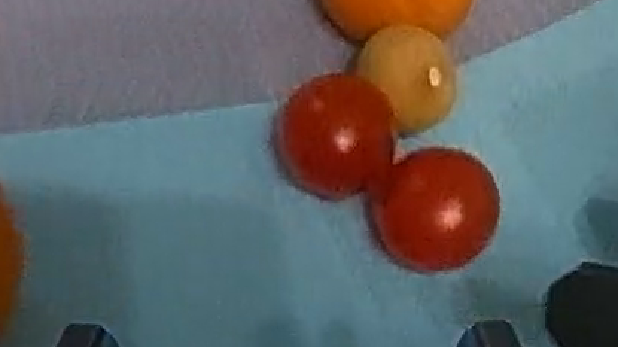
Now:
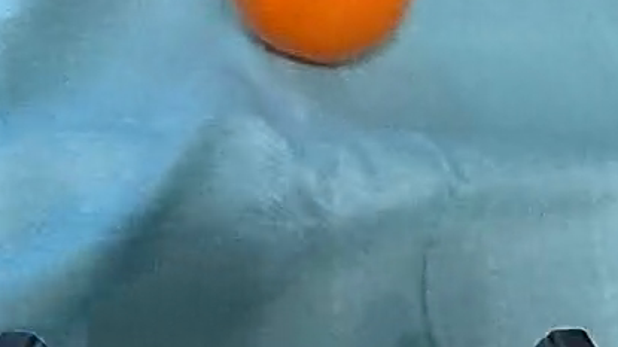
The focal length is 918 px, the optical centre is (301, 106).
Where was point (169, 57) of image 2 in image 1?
out of view
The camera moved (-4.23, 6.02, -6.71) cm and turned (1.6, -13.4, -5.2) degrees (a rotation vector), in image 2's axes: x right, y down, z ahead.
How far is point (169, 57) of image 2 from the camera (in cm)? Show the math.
Same point in image 1: out of view, so can't triangulate
Depth ≈ 21.5 cm
